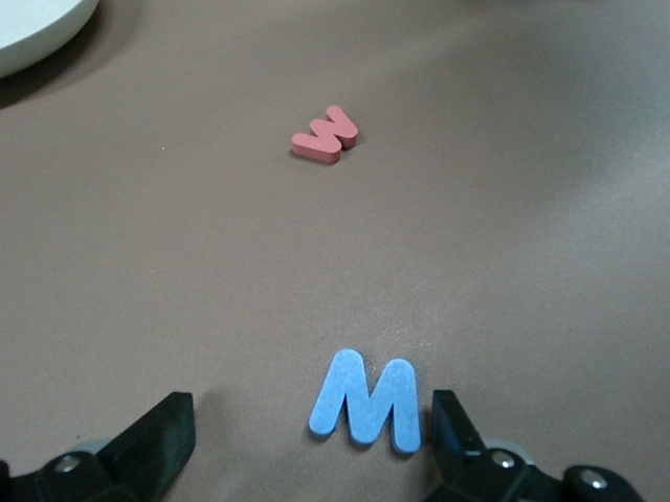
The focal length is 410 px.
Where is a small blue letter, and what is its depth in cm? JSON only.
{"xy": [345, 384], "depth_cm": 14.5}
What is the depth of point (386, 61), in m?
0.255
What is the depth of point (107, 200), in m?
0.190
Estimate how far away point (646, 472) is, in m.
0.141
